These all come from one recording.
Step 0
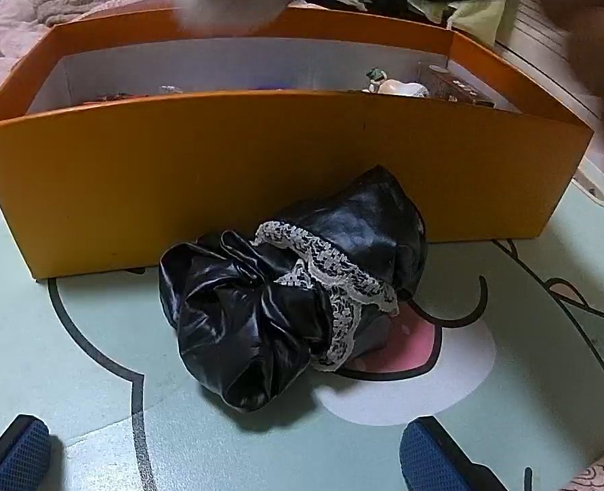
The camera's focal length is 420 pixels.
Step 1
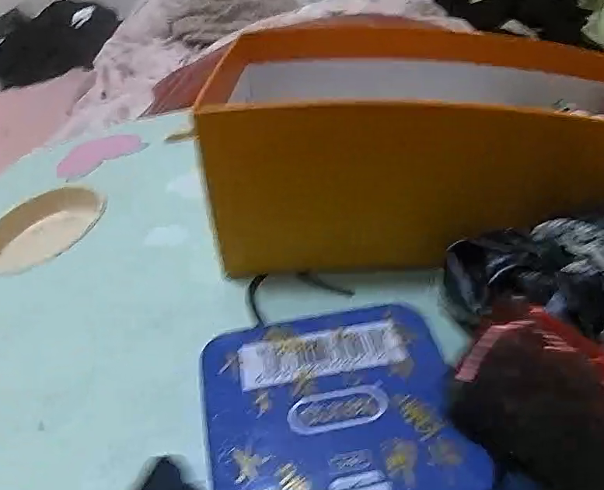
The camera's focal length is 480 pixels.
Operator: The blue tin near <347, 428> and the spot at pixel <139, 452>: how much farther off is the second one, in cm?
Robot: 2.4 centimetres
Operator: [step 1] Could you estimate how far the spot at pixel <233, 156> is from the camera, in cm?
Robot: 15.0 centimetres
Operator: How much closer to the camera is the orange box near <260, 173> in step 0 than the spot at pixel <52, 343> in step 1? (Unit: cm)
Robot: 3.3 centimetres
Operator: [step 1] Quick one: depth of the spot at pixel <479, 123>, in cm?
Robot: 13.9 centimetres
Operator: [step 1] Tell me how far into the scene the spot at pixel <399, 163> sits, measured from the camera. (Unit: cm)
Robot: 15.0 centimetres
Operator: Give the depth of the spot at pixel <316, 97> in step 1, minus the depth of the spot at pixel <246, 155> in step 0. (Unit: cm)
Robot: 12.9 centimetres
